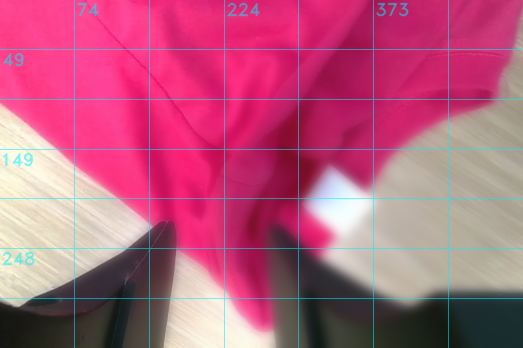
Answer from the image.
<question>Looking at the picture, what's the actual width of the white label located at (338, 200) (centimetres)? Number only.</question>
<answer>2.8</answer>
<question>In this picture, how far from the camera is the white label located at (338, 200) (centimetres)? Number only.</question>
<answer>19.4</answer>
